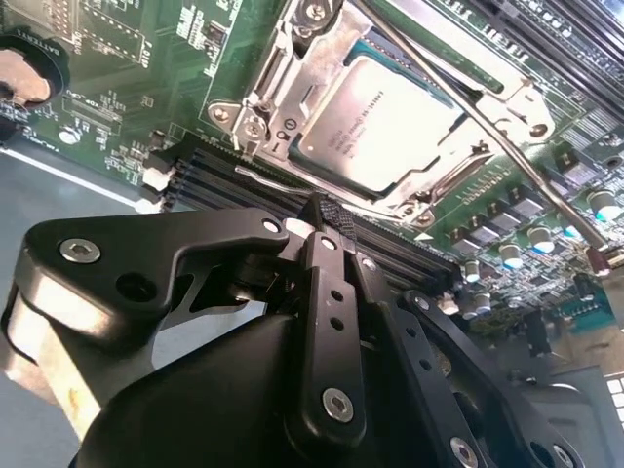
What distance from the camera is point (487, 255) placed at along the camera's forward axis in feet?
0.595

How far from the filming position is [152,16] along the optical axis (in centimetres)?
11.6

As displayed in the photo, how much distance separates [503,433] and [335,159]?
95 mm

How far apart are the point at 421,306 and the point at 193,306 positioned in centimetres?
6.5

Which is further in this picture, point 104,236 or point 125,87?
point 125,87

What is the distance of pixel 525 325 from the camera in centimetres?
21.6

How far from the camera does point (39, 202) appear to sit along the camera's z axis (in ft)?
0.513

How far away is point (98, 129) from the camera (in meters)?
0.153

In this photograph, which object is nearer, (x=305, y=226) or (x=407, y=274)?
(x=305, y=226)

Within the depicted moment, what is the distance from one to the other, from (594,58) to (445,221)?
0.078 meters

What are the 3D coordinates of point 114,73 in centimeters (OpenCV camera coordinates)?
(-6.8, -5.6, 13.3)

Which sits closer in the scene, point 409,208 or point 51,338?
point 51,338

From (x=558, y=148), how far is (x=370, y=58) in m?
0.074

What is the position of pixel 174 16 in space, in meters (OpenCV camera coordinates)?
(-0.041, -0.065, 0.115)

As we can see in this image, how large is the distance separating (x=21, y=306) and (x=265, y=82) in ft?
0.292

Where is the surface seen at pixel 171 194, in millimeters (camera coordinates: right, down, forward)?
(-57, -16, 158)

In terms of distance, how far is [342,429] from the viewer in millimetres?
60

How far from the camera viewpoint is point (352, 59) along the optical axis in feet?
0.364

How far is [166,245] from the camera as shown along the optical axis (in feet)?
0.272

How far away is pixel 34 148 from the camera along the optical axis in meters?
0.164

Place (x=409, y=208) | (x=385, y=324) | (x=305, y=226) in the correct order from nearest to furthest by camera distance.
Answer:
(x=385, y=324)
(x=305, y=226)
(x=409, y=208)

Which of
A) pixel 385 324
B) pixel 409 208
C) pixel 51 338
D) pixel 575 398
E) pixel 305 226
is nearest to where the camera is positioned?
pixel 51 338

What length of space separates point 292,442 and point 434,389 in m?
0.032
